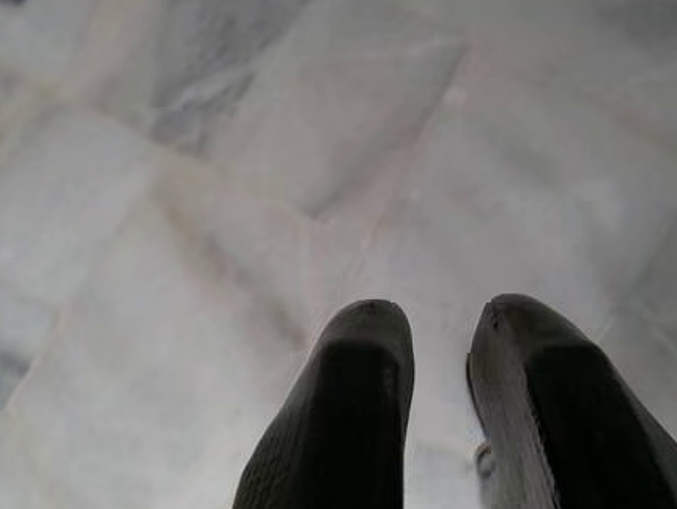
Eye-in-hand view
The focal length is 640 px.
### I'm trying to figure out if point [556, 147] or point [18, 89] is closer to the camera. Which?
point [556, 147]

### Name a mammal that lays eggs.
The echidna

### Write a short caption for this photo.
Dark gripper fingers above pale veined stone

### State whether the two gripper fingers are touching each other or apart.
The two gripper fingers are apart, with a gap between their tips.

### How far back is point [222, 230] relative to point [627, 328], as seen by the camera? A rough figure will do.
120mm

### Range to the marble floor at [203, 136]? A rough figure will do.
754mm

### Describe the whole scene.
Two dark gripper fingers reach in from the bottom of the view over a pale, stone-like surface. The surface is mostly grey and white with faint pinkish and darker veins, and nothing is held between the fingers.

